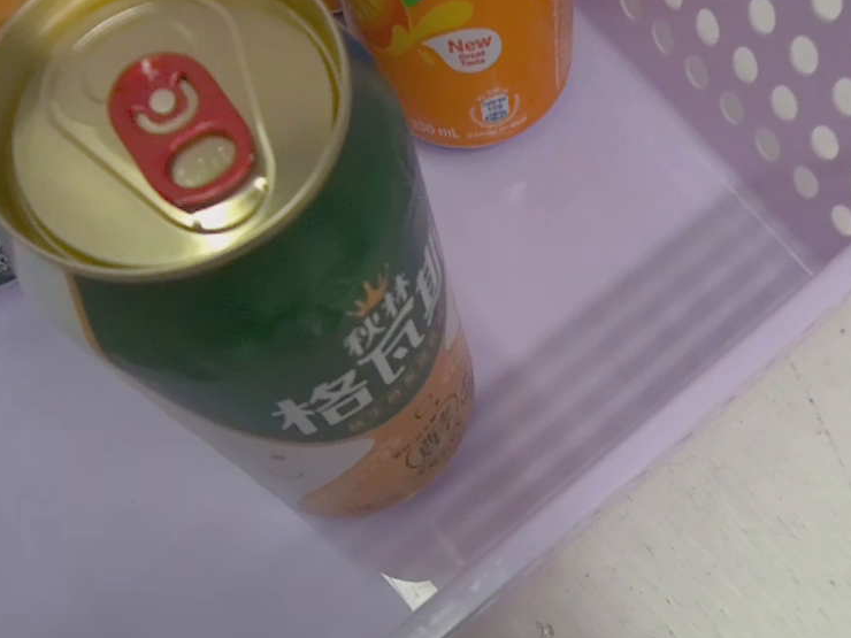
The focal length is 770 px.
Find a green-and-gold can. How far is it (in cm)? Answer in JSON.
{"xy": [191, 151], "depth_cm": 11.2}
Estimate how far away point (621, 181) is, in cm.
24.2
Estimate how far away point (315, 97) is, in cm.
11.5
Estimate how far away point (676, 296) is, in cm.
23.0
